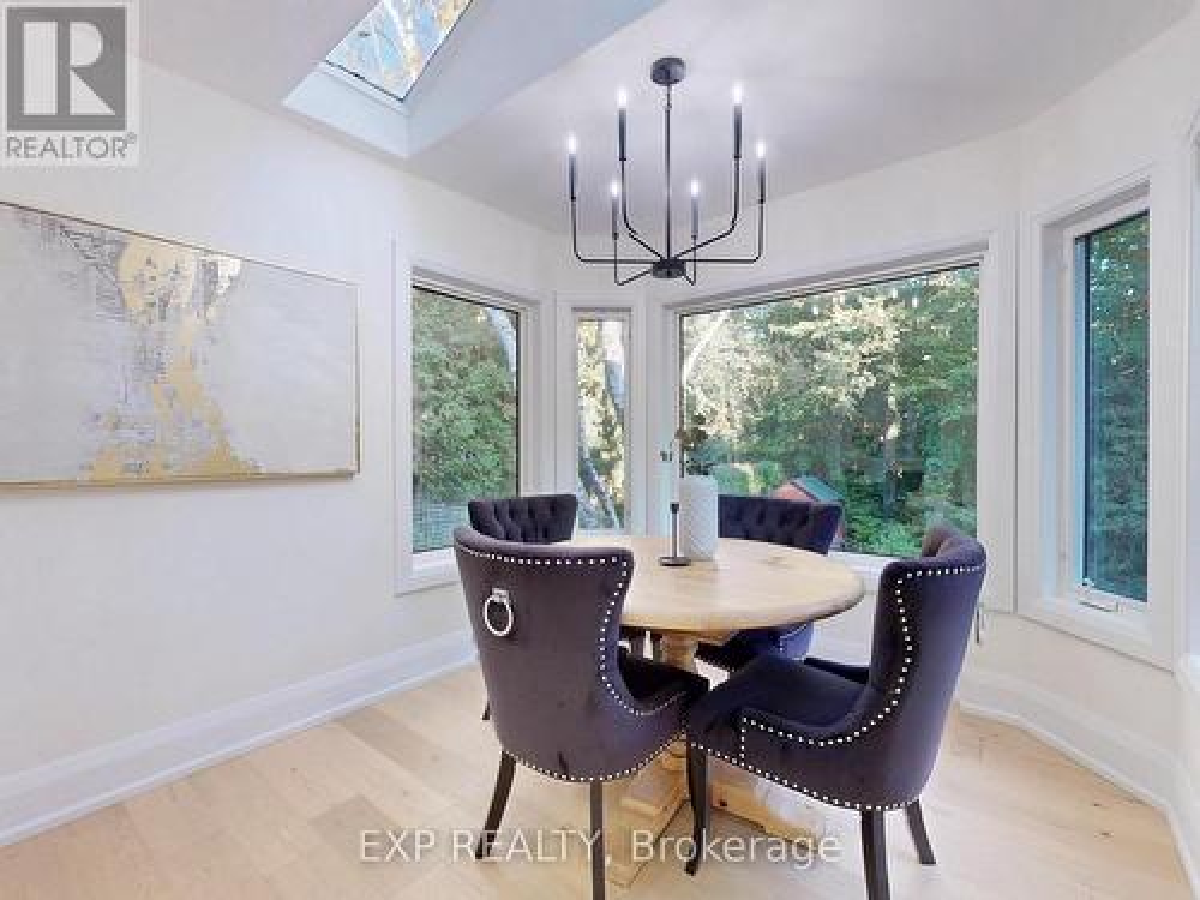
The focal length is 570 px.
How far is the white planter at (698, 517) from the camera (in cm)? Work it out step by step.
Edges: (698, 475), (698, 561)
True size ≈ 29.6 cm
Apparent size = 561 - 475 = 86 px
Distance from the camera = focal length * true size / apparent size = 570 * 29.6 / 86 = 196.2 cm
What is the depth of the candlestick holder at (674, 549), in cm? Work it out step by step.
Edges: (677, 502), (664, 567)
True size ≈ 22.3 cm
Apparent size = sqrt((677 - 664)^2 + (567 - 502)^2) = 66 px
Distance from the camera = focal length * true size / apparent size = 570 * 22.3 / 66 = 192.6 cm
